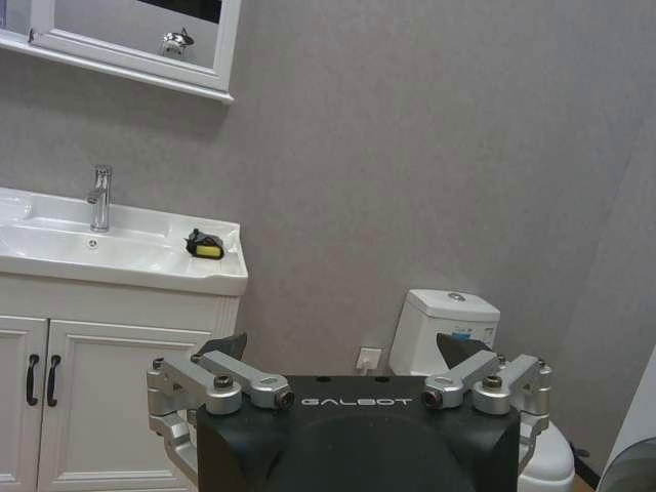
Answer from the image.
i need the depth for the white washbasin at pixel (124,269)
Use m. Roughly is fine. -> That's 0.8 m.
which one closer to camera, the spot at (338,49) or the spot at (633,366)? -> It's the spot at (338,49).
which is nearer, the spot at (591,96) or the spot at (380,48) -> The spot at (380,48) is closer to the camera.
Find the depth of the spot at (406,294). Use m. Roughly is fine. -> Roughly 1.6 m.
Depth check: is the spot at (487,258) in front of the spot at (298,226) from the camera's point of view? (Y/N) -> N
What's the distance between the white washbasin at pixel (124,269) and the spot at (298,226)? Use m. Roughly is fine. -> I get 0.7 m.
